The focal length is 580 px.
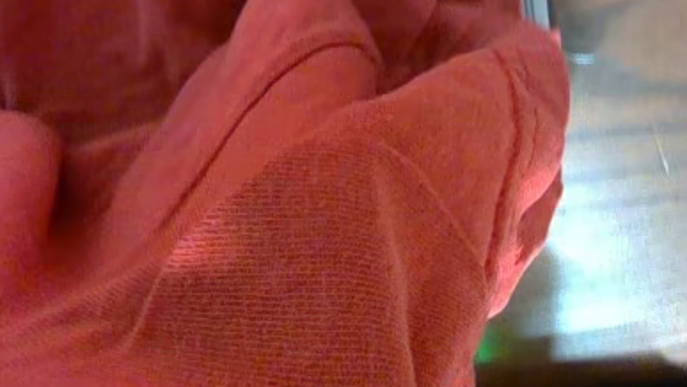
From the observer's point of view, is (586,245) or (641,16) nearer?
(641,16)

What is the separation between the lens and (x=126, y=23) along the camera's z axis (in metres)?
0.250

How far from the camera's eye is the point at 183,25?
9.62 inches

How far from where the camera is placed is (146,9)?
0.244 meters

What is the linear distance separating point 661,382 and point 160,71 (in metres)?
0.302

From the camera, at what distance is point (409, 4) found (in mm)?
207

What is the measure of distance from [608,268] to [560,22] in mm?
125

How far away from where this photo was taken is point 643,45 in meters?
0.225

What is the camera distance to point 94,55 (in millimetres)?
257

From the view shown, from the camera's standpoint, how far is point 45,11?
0.254 meters

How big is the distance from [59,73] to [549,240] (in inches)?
9.28

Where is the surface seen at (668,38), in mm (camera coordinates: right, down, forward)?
(131, -63, 222)

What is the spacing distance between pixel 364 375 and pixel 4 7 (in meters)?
0.250

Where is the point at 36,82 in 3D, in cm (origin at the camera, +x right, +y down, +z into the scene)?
(-13.3, -4.8, 26.3)

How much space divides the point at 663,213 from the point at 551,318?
0.080m

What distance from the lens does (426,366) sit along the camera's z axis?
0.290ft

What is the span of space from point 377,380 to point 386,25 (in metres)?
0.158

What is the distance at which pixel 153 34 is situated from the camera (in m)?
0.247

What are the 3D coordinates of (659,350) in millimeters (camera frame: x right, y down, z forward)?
(170, 84, 292)
